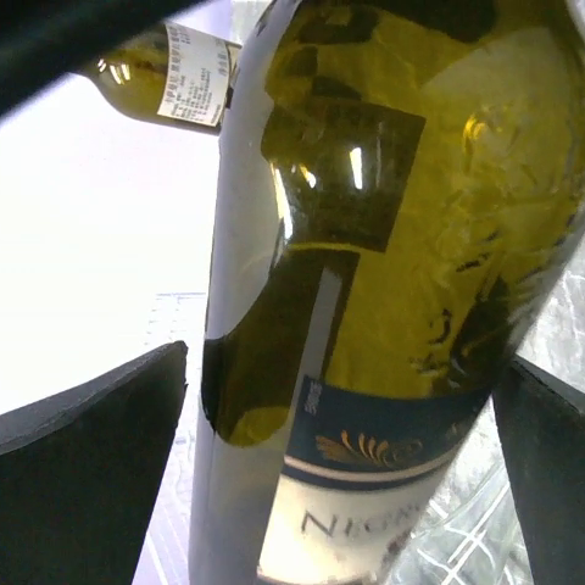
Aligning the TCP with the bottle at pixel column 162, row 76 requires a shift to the left.
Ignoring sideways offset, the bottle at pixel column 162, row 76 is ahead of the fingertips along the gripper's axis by 11 inches.
